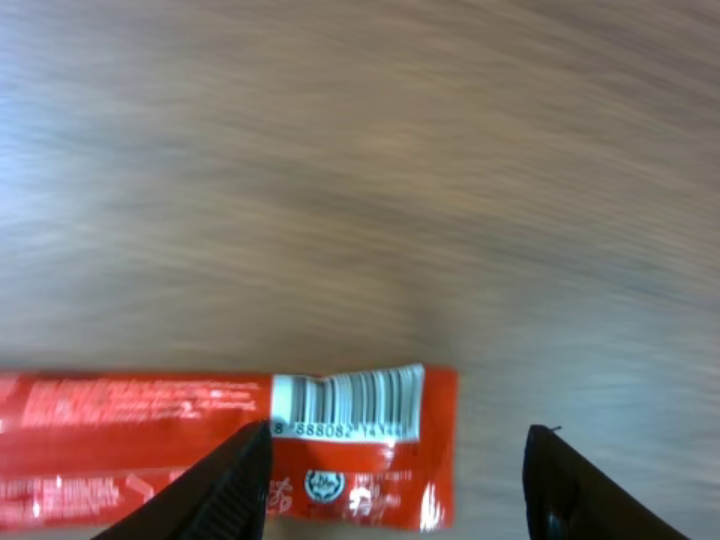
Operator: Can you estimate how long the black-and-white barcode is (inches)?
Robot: roughly 1.2 inches
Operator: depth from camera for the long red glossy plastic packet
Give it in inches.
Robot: roughly 3.4 inches
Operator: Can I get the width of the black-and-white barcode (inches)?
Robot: roughly 0.5 inches
